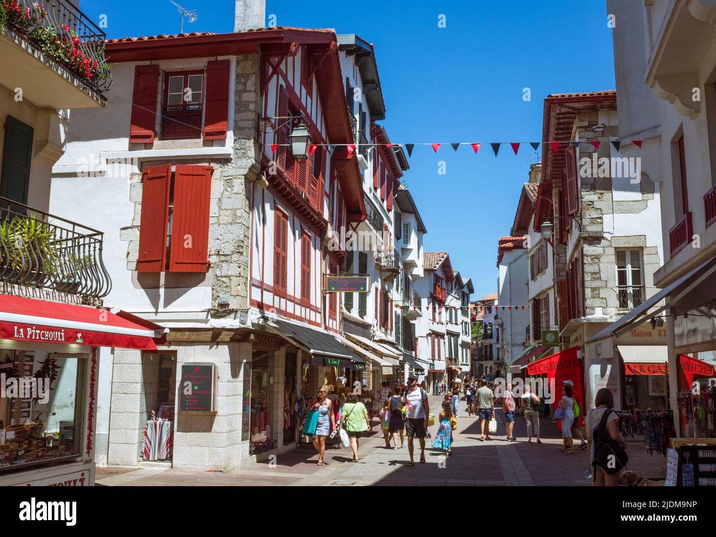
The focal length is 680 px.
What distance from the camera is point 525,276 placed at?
53.5 meters

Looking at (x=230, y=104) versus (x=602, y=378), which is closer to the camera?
(x=230, y=104)

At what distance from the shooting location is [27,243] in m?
8.80

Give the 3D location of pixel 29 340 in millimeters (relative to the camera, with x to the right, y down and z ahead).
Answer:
(-3761, 826, 7762)

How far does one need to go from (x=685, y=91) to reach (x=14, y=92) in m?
9.84

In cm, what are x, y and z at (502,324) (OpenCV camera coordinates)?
(1288, 497, 6038)

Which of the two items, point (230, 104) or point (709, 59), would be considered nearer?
point (709, 59)

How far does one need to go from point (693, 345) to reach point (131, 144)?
11.7 meters

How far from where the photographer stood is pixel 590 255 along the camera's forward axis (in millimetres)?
21000

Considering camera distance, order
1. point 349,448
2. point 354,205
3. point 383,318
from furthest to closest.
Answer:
point 383,318 → point 354,205 → point 349,448

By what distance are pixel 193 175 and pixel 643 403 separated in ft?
50.1

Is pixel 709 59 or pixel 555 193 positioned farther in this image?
pixel 555 193

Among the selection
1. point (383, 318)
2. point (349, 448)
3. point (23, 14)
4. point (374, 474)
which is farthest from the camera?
point (383, 318)

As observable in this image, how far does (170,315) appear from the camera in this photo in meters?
14.0

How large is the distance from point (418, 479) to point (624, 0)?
32.2ft

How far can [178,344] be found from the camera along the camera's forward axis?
1397 cm

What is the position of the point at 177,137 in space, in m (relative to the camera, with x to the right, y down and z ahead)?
(-3.93, -2.84, 14.73)

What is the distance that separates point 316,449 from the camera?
58.1 feet

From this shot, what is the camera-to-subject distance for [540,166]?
133 feet

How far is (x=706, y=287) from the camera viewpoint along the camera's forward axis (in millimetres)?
9945

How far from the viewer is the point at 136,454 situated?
545 inches

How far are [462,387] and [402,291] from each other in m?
29.5

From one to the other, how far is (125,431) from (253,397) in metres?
2.95
